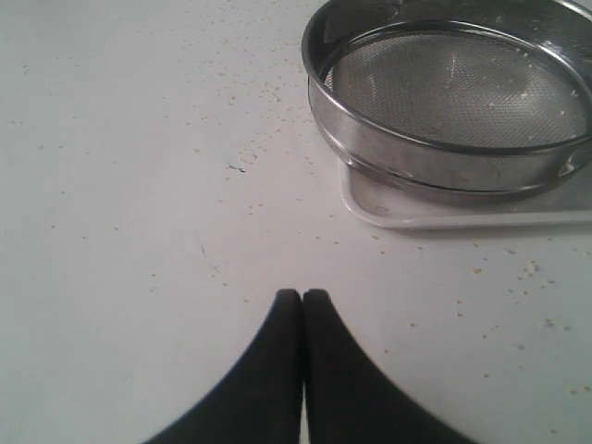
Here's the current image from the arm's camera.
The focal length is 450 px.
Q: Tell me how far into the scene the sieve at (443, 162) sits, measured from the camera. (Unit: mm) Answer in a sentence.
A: The camera is separated from the sieve at (443, 162) by 240 millimetres.
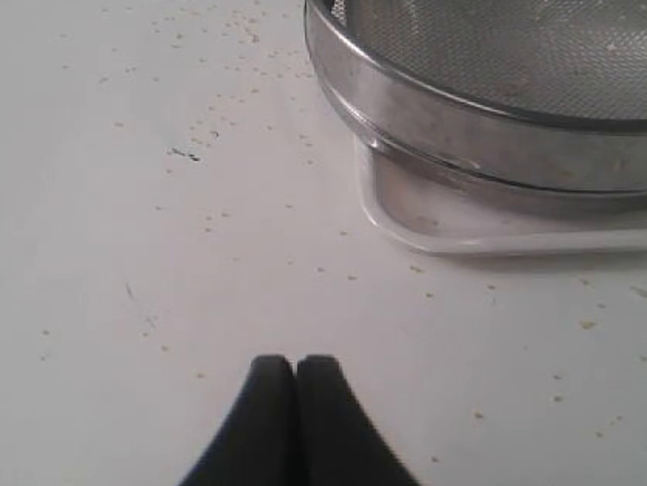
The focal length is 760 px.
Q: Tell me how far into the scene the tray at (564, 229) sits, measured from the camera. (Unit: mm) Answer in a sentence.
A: The camera is separated from the tray at (564, 229) by 279 millimetres.
